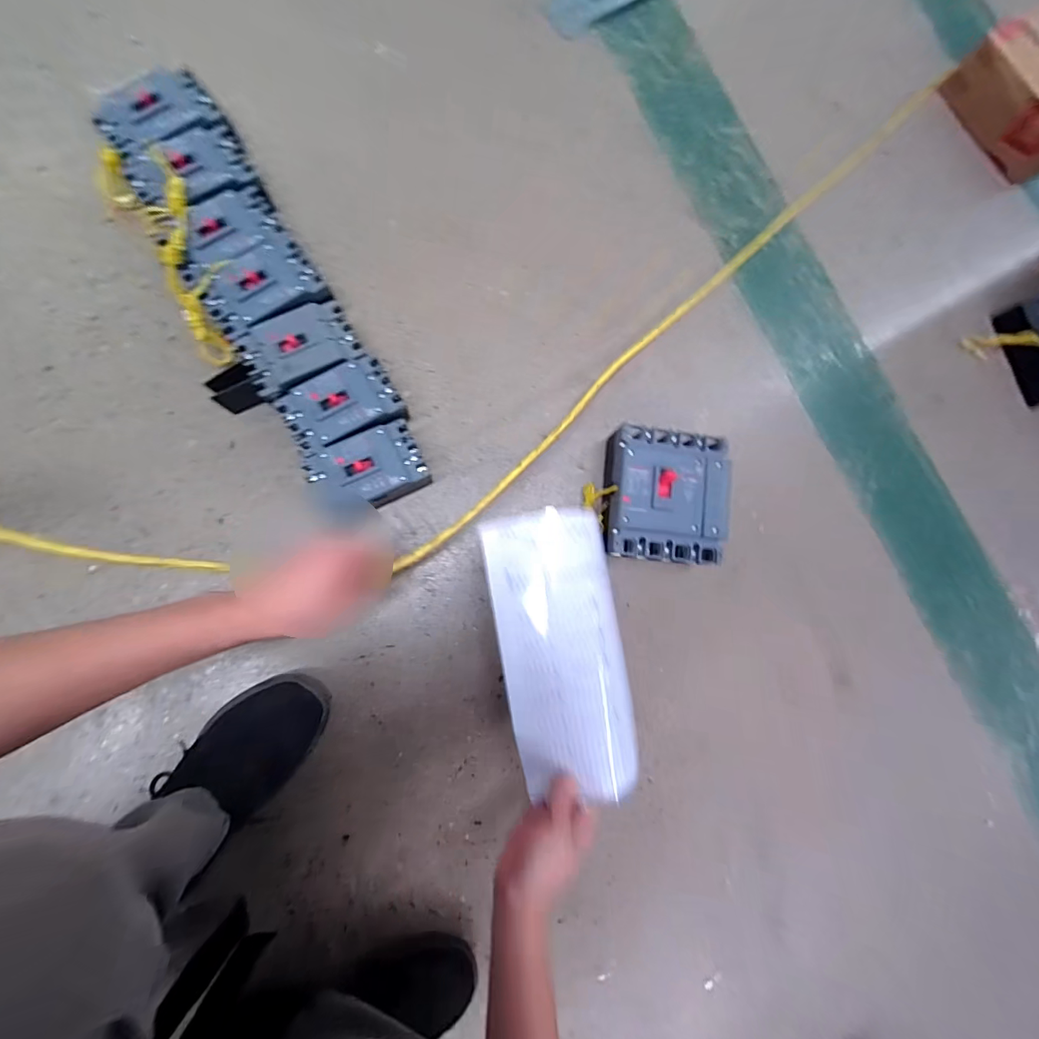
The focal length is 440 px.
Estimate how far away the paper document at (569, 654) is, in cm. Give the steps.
Edges: (544, 508), (595, 802)
Physical size ~ 33.0 cm
Apparent size = sqrt((595 - 544)**2 + (802 - 508)**2) = 298 px
Distance from the camera = focal length * physical size / apparent size = 440 * 33.0 / 298 = 48.7 cm
